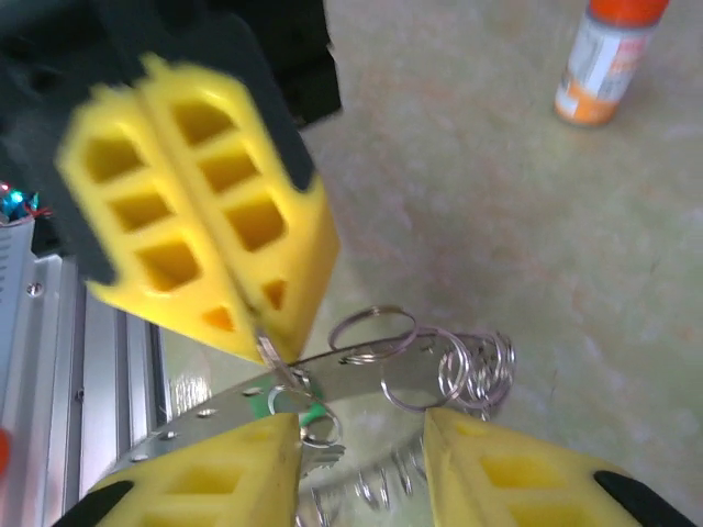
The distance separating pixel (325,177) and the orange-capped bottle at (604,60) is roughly 23.5 cm.
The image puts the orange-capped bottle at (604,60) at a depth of 32.6 cm.
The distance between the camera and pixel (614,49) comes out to 31.7 cm.
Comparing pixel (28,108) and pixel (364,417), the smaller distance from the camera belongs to pixel (28,108).
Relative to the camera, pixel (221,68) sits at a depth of 8.7 cm.
